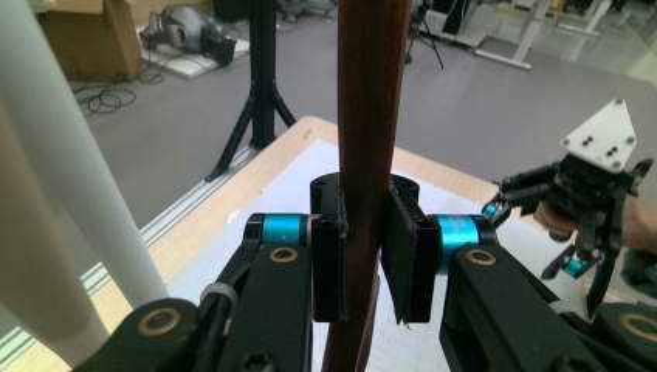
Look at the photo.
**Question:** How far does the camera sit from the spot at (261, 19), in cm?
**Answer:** around 127.8 centimeters

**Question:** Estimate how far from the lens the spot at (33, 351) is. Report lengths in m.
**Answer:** around 0.358 meters

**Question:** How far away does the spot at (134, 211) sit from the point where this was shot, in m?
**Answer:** around 1.285 meters

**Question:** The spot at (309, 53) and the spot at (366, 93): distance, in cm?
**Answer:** around 284.3 centimeters

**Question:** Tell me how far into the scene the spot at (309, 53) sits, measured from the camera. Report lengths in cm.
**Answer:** around 271.7 centimeters

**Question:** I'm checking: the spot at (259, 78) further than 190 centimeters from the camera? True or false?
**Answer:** false

